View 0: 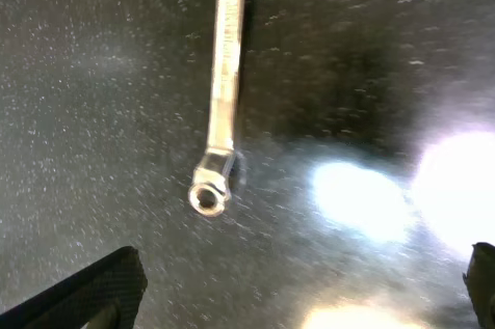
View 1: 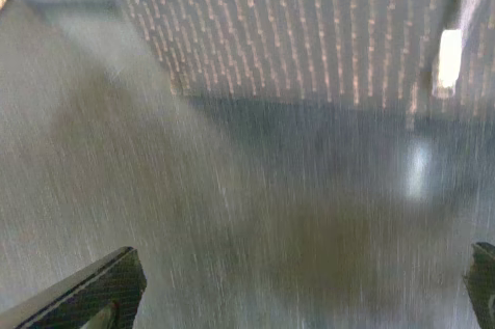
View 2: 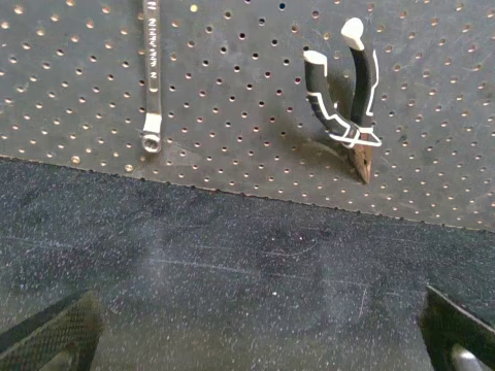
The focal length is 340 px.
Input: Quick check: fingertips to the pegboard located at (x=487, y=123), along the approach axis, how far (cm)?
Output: Roughly 23.9 cm
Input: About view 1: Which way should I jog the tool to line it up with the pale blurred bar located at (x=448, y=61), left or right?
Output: Right
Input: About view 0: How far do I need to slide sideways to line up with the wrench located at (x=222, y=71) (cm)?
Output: Left: 4.2 cm
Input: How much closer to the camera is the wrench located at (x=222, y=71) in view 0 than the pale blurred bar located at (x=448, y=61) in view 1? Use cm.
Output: 8.6 cm
